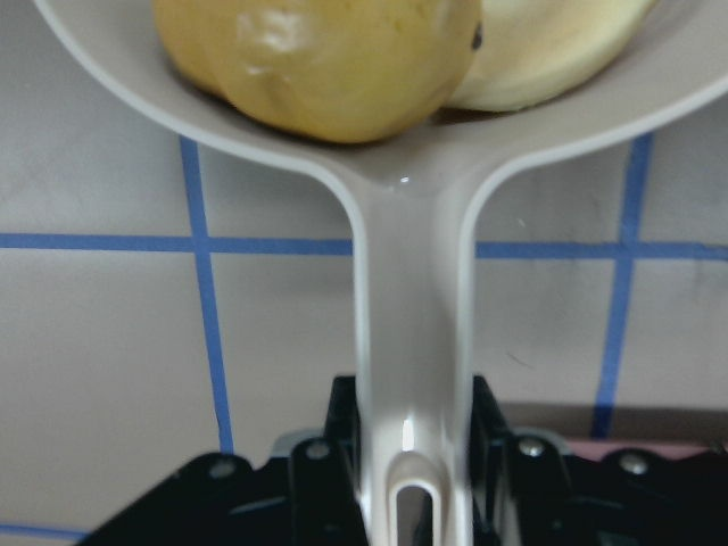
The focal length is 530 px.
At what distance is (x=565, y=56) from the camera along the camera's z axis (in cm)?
17.1

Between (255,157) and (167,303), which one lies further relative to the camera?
(167,303)

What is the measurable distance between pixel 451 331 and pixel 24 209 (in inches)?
10.74

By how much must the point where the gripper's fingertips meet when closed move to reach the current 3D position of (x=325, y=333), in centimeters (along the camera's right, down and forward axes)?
(-3.9, -0.3, 14.6)

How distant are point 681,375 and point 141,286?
30.7cm

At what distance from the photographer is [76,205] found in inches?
11.71

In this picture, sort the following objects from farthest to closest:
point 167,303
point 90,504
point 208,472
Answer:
1. point 90,504
2. point 167,303
3. point 208,472

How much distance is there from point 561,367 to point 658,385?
54 mm

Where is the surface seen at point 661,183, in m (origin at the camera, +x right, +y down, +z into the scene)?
(0.139, -0.042, 0.257)

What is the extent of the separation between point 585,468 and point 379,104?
100mm

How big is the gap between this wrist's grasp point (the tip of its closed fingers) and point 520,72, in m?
0.111

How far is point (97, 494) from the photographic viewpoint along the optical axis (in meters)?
0.373

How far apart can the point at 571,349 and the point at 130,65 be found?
0.242 meters

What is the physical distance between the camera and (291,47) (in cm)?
13.3

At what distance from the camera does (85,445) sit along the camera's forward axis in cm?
35.9

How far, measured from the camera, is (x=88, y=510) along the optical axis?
0.380m

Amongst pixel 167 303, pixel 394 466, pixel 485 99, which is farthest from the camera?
pixel 167 303

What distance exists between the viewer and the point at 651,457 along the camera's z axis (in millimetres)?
104

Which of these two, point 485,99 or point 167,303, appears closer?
point 485,99

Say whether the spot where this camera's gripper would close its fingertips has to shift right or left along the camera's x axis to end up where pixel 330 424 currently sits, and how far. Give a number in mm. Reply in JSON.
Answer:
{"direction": "left", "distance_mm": 21}

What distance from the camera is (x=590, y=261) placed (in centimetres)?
27.5

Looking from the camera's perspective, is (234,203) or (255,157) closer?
(255,157)

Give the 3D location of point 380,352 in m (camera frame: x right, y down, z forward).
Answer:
(0.002, 0.023, 0.151)

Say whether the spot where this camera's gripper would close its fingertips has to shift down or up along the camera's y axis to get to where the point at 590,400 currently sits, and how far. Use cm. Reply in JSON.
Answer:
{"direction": "down", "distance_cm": 3.3}

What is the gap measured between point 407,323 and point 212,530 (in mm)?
77

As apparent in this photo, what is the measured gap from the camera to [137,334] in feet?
1.059

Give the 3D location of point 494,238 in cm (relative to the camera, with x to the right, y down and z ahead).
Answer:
(6.3, -1.7, 27.6)
